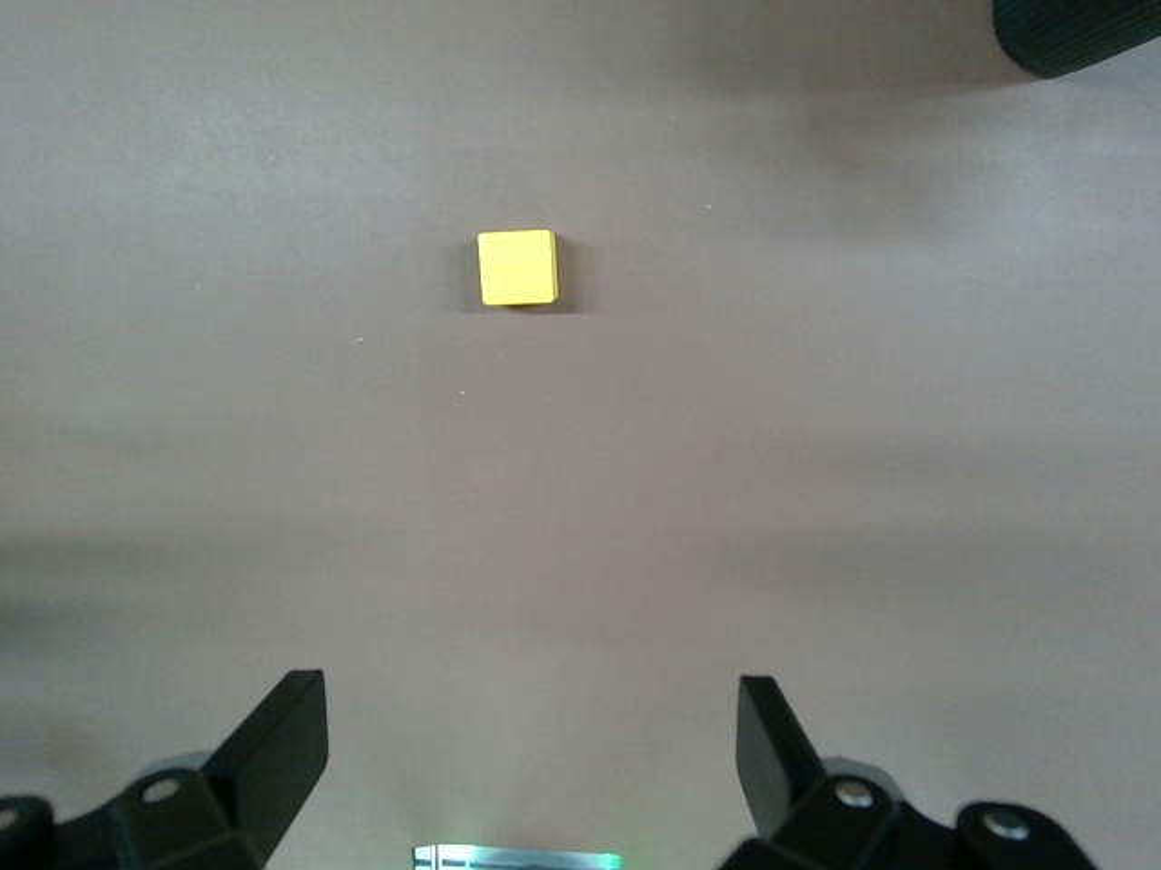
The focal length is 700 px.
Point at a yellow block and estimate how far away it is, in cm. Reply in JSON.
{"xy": [517, 261], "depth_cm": 47.9}
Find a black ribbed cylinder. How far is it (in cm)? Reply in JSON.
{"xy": [1054, 37], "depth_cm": 42.8}
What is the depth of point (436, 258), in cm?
52.9
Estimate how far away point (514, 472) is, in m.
0.57
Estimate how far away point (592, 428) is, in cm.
55.5
